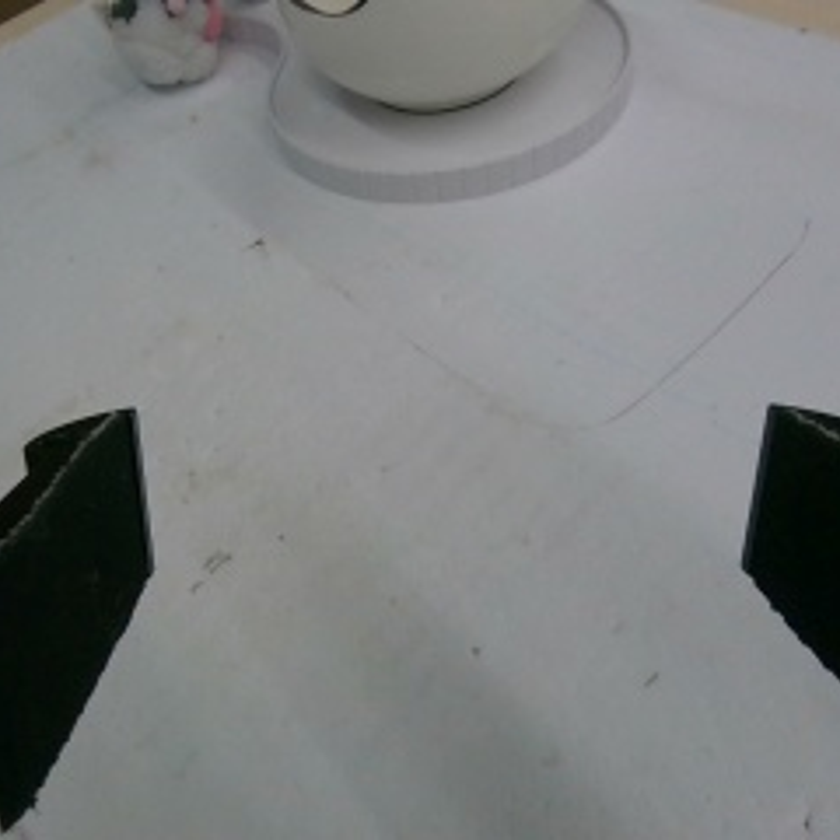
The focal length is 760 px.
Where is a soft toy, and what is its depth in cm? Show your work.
Pixel: (159, 47)
Opposite edges: (120, 43), (215, 43)
Size in pixels = 215 - 120 = 95 px
Physical size: about 4.8 cm
Distance = focal length * physical size / size in pixels = 760 * 4.8 / 95 = 38.4 cm
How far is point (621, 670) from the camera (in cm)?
19.4
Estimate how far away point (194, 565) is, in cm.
23.2
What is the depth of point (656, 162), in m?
0.305
